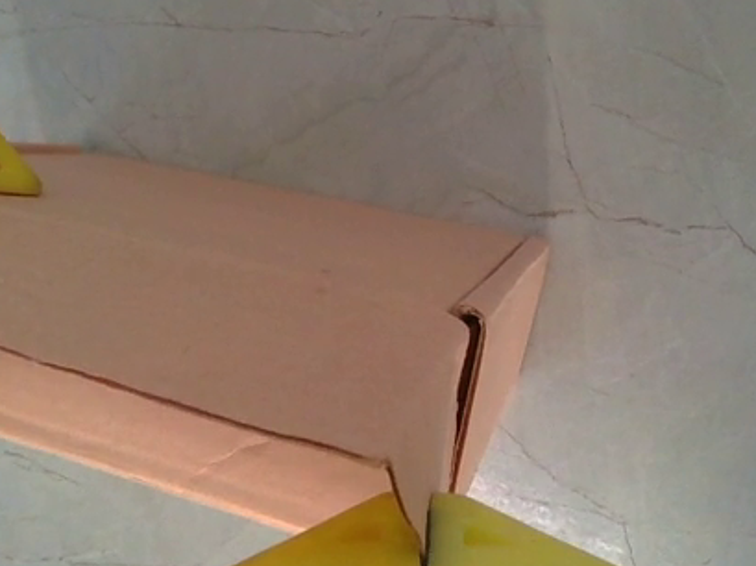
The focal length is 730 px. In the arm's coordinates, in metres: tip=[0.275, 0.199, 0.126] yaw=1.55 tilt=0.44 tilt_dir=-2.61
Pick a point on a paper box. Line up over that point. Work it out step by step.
Paper box: pixel (182, 319)
Where the gripper would land: (515, 359)
Gap right in the picture: about -0.037 m
Gap up in the picture: about 0.026 m
Picture right, in the arm's axes = (cos(yaw), sin(yaw)) = (cos(1.55), sin(1.55)) = (0.021, 1.000)
Picture up, in the arm's axes = (-sin(yaw), cos(yaw)) = (-1.000, 0.021)
Move = gap right * picture right + gap up * picture up = -0.037 * (0.021, 1.000) + 0.026 * (-1.000, 0.021) = (-0.027, -0.036) m
New position = tip + move = (0.275, 0.199) + (-0.027, -0.036) = (0.248, 0.163) m
Length of the move = sqrt((-0.027)^2 + (-0.036)^2) = 0.045 m
Lined up before moving (within 0.02 m)? 0.045 >= 0.02, so no
